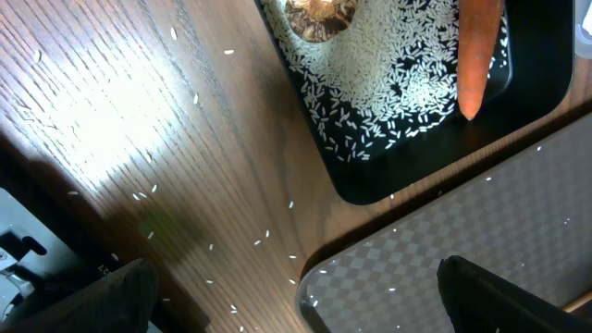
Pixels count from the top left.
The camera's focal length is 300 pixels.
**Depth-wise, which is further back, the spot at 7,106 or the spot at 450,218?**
spot at 450,218

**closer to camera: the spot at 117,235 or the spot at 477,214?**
spot at 117,235

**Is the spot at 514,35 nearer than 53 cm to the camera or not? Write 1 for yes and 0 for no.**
1

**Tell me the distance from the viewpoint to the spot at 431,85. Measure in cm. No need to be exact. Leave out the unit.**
23

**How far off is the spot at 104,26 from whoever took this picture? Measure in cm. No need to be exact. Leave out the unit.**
17

